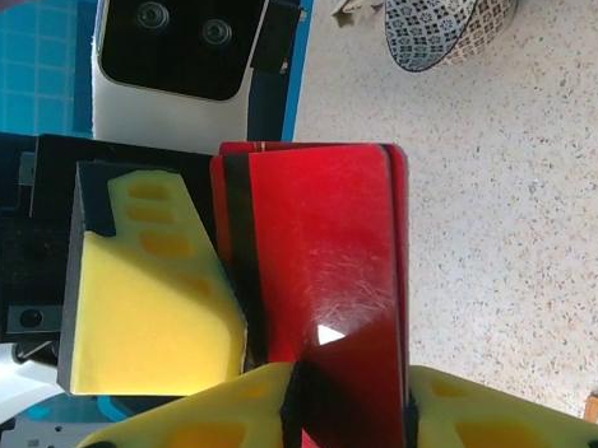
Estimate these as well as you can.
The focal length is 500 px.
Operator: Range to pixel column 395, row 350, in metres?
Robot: 0.074
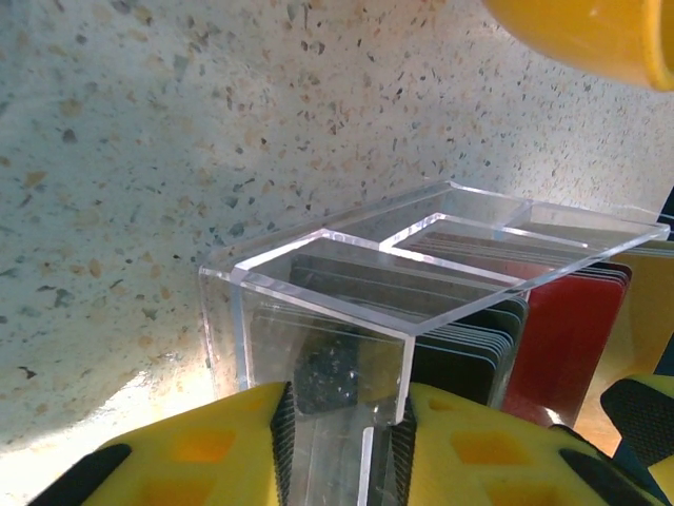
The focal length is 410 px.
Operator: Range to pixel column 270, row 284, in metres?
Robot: 0.088
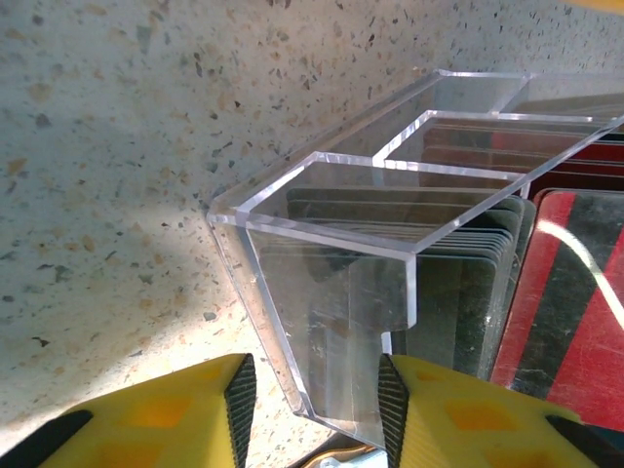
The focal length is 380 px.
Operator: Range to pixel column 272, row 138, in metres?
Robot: 0.095
